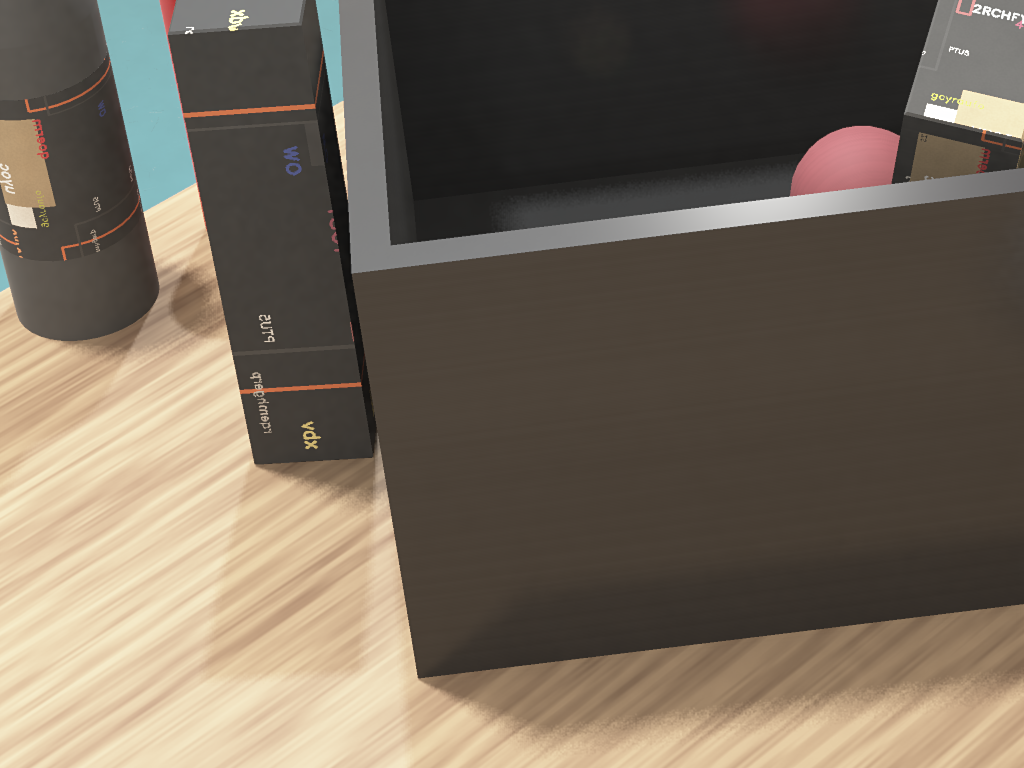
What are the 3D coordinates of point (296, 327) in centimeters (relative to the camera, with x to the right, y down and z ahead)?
(-7.8, -2.1, 94.9)

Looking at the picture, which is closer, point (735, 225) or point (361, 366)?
point (735, 225)

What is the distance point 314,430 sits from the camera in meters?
0.979

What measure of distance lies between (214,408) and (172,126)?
2.014m

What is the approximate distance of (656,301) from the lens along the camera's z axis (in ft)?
2.630

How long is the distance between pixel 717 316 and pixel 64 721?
26.9 centimetres

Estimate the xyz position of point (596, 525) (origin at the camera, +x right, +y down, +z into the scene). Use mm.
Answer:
(28, 46, 855)

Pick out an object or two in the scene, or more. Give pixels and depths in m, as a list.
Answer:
- box (276,222): 0.921 m

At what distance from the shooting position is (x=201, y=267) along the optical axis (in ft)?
3.604

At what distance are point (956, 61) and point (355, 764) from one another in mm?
304

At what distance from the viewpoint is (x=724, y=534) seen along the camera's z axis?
86.1 cm

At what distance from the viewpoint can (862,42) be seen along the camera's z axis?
42.74 inches

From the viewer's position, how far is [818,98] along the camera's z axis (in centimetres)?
110.1

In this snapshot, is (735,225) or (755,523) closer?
(735,225)

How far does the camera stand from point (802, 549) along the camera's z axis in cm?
86.8

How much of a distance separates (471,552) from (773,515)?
0.100 m

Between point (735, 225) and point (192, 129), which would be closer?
point (735, 225)

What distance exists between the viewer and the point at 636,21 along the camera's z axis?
107.1cm
